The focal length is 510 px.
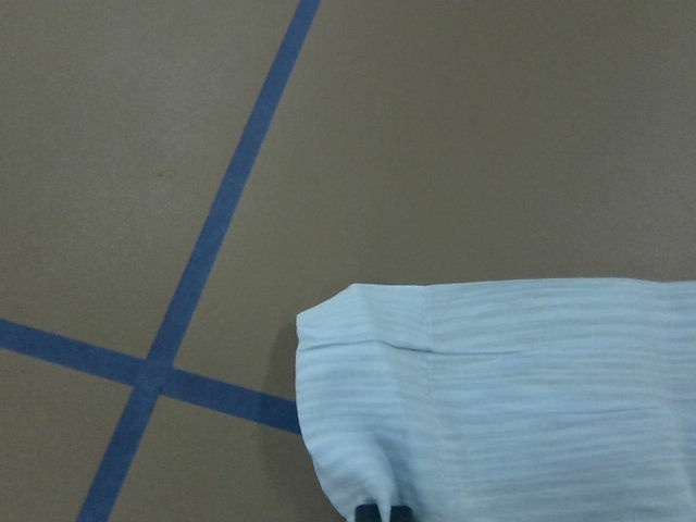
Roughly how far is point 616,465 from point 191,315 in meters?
0.158

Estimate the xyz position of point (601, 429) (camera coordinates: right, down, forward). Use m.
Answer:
(0.087, 0.056, 0.172)

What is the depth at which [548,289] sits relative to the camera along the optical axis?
0.634ft

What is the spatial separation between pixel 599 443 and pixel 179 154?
0.198 meters

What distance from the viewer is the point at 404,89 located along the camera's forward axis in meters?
0.232

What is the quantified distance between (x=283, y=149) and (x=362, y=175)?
0.121 ft

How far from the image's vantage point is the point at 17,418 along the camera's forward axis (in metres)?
0.178

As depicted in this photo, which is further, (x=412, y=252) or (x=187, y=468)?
(x=412, y=252)

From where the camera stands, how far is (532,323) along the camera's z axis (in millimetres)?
188

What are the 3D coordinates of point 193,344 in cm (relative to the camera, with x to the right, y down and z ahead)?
(-5.8, 3.0, 18.8)

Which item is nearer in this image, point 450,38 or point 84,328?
point 84,328

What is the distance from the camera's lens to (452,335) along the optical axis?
0.610ft

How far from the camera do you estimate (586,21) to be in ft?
0.809

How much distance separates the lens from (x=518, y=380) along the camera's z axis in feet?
0.588

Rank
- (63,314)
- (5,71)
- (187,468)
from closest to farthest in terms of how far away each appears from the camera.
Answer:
(187,468) < (63,314) < (5,71)

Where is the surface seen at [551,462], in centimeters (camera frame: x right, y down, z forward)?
(6.8, 6.6, 16.9)

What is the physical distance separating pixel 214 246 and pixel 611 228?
0.160 m

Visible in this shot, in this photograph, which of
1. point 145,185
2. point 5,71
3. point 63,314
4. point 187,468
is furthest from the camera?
point 5,71

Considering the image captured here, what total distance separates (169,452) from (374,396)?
0.240ft

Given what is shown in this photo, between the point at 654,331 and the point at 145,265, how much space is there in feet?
0.640

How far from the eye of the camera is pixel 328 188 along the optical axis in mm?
212

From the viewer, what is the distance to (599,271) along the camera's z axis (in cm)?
19.7

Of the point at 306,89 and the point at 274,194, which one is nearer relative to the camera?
the point at 274,194
